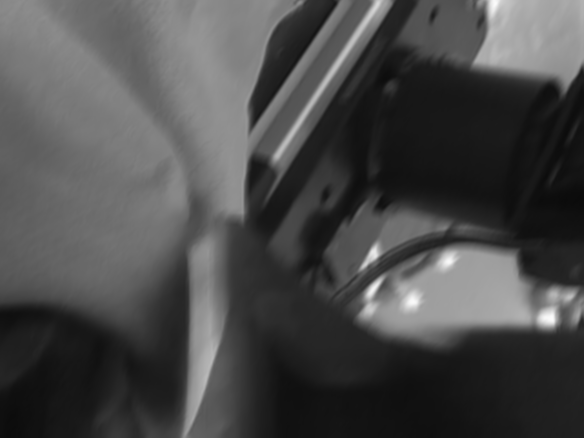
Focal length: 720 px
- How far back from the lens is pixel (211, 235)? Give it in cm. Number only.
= 13.0
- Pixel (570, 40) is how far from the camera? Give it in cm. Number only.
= 51.9
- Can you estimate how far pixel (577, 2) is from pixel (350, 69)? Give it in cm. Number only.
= 30.5
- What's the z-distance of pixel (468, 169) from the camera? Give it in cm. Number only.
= 26.4
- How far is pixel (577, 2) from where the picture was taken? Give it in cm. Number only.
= 51.3
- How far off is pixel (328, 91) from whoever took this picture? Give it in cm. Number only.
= 27.3
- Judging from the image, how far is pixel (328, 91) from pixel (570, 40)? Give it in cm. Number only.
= 31.4
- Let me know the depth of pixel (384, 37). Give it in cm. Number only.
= 28.9
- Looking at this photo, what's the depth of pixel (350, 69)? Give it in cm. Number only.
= 28.1
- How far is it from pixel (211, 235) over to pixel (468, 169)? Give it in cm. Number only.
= 15.5
